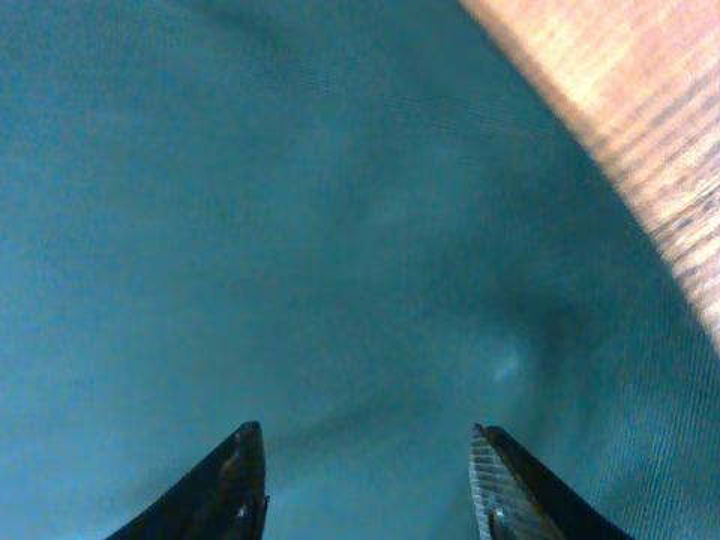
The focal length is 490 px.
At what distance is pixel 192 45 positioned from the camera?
0.412 feet

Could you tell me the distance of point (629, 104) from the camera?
0.089 metres

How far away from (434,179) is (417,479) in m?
0.083

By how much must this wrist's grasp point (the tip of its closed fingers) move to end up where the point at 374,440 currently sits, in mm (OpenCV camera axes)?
(0, 13, 42)

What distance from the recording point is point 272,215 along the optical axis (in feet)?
0.427

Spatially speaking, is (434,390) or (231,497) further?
(434,390)

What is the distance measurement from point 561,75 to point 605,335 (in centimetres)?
5.5

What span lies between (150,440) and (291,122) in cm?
13.0

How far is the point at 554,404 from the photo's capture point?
4.41 inches

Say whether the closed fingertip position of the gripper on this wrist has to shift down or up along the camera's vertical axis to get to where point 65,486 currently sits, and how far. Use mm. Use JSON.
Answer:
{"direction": "down", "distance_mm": 60}

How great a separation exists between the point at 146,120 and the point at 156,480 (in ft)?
0.431

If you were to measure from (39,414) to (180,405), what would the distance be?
84mm

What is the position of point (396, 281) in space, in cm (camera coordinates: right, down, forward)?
(0.9, 0.3, 12.0)

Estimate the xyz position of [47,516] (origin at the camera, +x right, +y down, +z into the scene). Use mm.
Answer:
(-145, 115, 230)

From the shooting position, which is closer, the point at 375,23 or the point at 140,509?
the point at 375,23

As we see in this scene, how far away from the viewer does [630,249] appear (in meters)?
0.096

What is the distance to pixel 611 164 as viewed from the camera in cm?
9.3

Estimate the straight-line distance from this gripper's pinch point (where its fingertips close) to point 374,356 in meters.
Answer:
0.036

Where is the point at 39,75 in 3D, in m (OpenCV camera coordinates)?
(-0.098, -0.060, 0.152)

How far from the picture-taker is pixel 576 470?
0.114m

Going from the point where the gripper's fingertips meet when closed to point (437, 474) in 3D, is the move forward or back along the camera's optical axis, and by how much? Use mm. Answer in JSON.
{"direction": "forward", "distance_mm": 36}

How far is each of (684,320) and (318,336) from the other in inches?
3.43

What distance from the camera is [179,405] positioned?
168 millimetres

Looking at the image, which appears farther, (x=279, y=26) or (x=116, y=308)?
(x=116, y=308)

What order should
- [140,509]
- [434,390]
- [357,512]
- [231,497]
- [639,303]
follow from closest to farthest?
1. [231,497]
2. [639,303]
3. [434,390]
4. [357,512]
5. [140,509]

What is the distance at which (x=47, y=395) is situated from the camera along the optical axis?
0.200 m

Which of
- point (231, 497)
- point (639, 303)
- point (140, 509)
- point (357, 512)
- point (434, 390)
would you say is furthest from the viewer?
point (140, 509)
